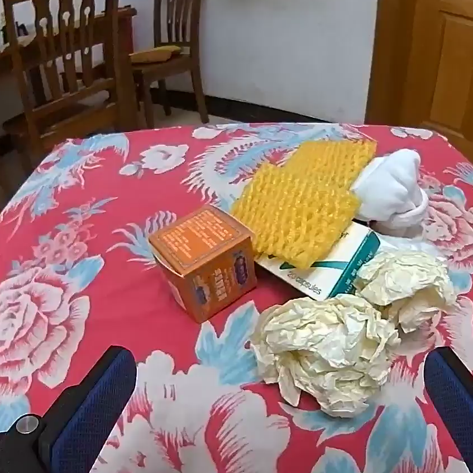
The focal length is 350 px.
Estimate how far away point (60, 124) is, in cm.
89.2
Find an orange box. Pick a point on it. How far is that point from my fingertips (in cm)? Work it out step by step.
Where the fingertips would meet: pixel (283, 340), depth ≈ 13.1 cm
Orange box: pixel (205, 254), depth ≈ 18.6 cm
Ahead = object depth - fingertip depth = 18.6 - 13.1 = 5.5 cm
Right of the fingertips ≈ -4.2 cm
Down from the fingertips ≈ -3.3 cm
Straight-line distance = √(ahead² + right² + down²) = √(5.5² + (-4.2)² + (-3.3)²) = 7.7 cm
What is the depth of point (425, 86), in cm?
139.2
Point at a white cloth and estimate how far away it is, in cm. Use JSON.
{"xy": [391, 199], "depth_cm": 22.5}
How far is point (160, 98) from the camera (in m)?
2.019
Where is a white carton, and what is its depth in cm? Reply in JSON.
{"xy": [329, 277], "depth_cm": 18.5}
